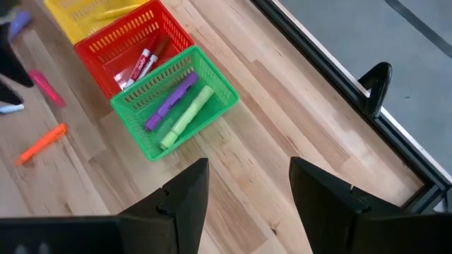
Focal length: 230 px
From the camera's view, which side of the purple marker at (191,80) faces away from the orange marker at (57,132), right or left, so a sideways reach there won't hit the orange marker at (57,132)?
A: left
B: right
=> B
Which side of the image, right or left, is nearer to the green basket at (137,102)?
A: left
B: right
=> A
If you walked around to the far side and faced the camera, would the orange marker at (57,132) be on your right or left relative to the purple marker at (191,80)?
A: left
B: right
=> B
